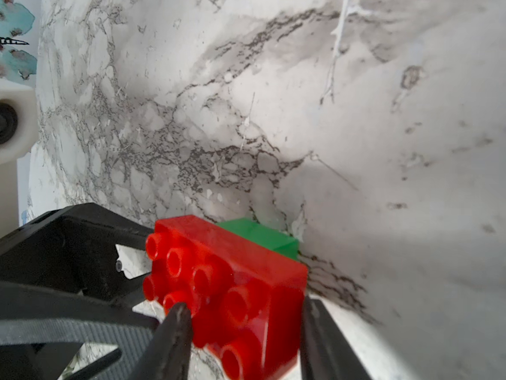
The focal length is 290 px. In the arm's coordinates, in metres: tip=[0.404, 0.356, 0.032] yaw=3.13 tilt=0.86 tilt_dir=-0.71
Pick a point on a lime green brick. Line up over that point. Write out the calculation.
Lime green brick: pixel (253, 229)
Going straight down, the gripper lands at: (242, 320)
Offset right in the picture ≈ -0.014 m (measured parallel to the ground, though from here the point appears right of the landing spot)
Offset up in the picture ≈ 0.022 m
Picture right, in the arm's axes = (cos(yaw), sin(yaw)) = (cos(3.13), sin(3.13)) = (-1.000, 0.012)
Picture up, in the arm's axes = (-sin(yaw), cos(yaw)) = (-0.012, -1.000)
Move = offset right × picture right + offset up × picture up = -0.014 × (-1.000, 0.012) + 0.022 × (-0.012, -1.000) = (0.014, -0.022) m
Goal = tip + move = (0.404, 0.356) + (0.014, -0.022) = (0.418, 0.334) m
Length of the move = √(0.014² + (-0.022)²) = 0.026 m
Lined up already (within 0.02 m)? 0.026 ≥ 0.02, so no
